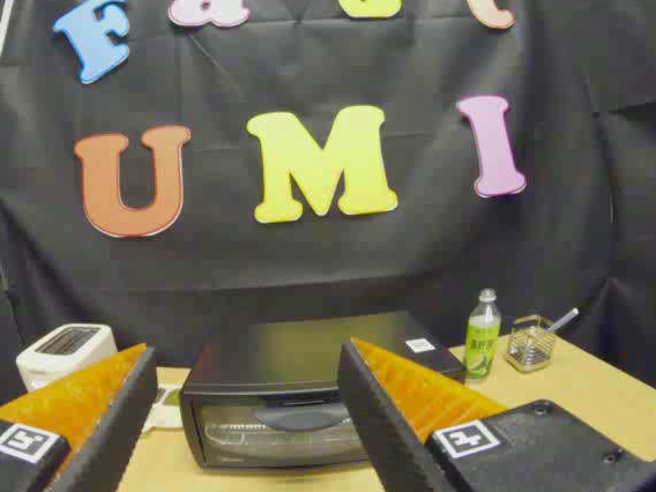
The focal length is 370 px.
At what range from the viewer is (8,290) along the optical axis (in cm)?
72.7

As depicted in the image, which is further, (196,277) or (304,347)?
(196,277)

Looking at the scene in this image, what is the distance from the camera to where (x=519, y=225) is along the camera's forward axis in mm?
915

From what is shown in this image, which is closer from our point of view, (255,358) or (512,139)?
(255,358)

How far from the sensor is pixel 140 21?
29.59 inches

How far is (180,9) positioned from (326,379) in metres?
1.055

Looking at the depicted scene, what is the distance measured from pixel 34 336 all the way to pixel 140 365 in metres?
0.998

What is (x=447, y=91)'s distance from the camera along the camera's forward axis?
0.873 metres

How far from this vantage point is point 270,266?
34.14 inches

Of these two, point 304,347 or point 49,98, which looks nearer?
point 304,347

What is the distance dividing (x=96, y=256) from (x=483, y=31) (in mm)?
1298

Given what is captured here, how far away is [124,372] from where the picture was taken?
0.112 meters

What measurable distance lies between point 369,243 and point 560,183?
2.004 feet

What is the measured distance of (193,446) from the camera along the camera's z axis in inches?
15.08

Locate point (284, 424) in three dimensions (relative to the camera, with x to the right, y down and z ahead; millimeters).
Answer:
(-36, 230, 368)

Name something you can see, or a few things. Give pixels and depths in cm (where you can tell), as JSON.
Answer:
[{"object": "green-labelled bottle", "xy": [483, 336], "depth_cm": 59.8}, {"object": "white toaster", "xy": [66, 353], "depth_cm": 48.8}, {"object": "small wire basket", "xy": [529, 344]}]

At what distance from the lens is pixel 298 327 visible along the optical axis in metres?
0.601

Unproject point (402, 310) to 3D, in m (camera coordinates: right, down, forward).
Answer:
(0.190, 0.185, 0.907)
